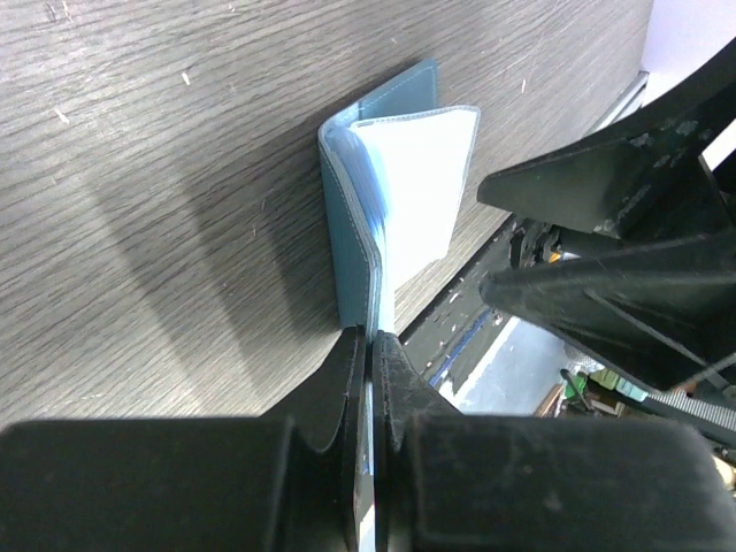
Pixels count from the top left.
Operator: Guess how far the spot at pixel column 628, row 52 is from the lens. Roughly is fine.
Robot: About 52 cm.
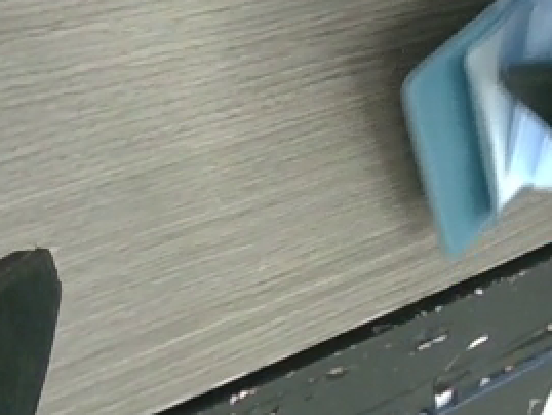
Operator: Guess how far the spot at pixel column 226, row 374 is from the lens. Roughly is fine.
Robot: About 38 cm.
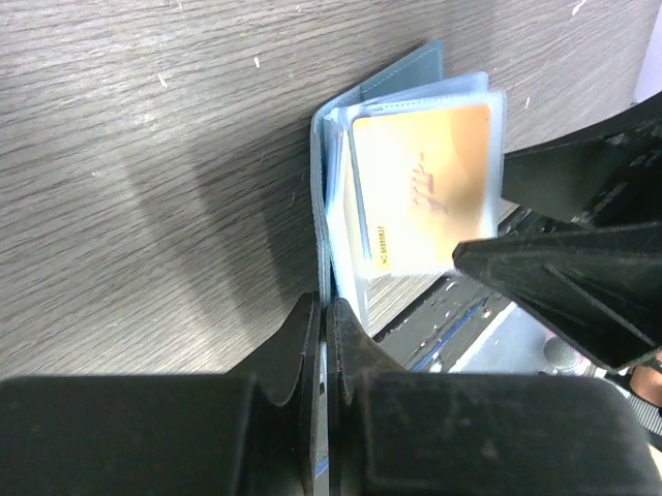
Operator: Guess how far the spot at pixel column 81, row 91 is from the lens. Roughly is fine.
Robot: About 11 cm.
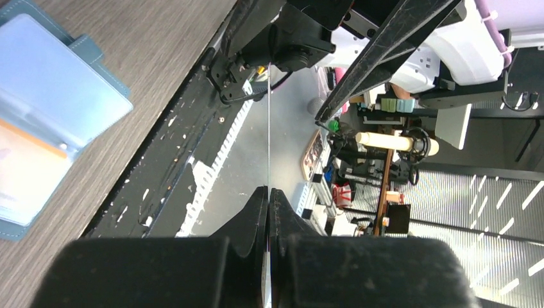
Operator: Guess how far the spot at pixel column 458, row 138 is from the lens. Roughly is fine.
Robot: About 88 cm.
